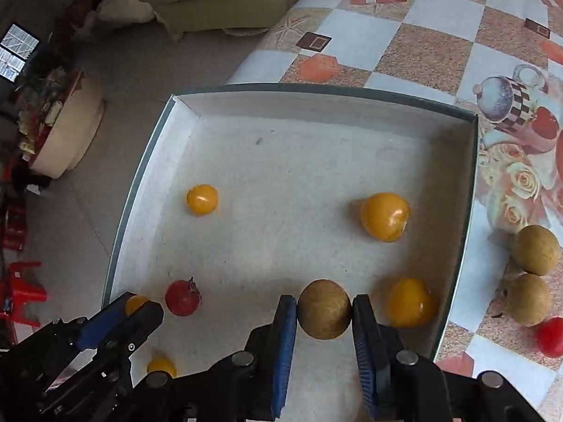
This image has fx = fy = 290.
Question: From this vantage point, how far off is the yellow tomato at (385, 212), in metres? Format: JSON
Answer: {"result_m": 0.133}

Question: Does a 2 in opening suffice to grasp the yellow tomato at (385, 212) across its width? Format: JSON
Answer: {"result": true}

